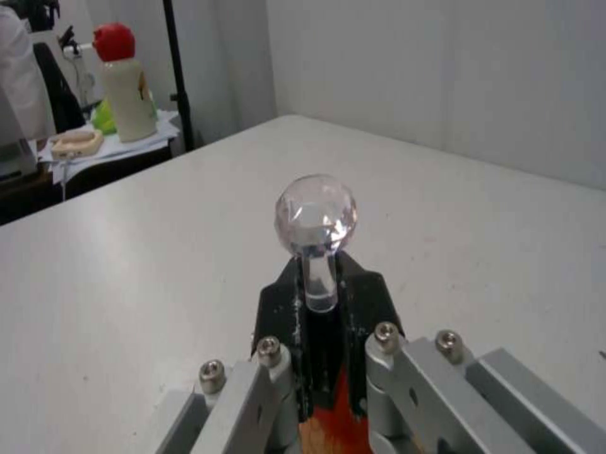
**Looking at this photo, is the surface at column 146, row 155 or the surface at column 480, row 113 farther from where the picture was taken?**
The surface at column 146, row 155

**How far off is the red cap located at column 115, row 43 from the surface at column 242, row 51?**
284 millimeters

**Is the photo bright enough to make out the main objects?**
Yes, the scene is lit well enough to make out the main objects clearly.

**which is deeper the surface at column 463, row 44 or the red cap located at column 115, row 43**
The red cap located at column 115, row 43

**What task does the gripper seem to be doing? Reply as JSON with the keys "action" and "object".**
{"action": "holding", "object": "clear faceted knob"}

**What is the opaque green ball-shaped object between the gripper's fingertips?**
The ball-shaped object between the fingertips is clear and faceted, not opaque green.

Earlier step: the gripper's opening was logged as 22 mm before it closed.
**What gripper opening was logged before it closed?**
The logged gripper opening was 22 mm.

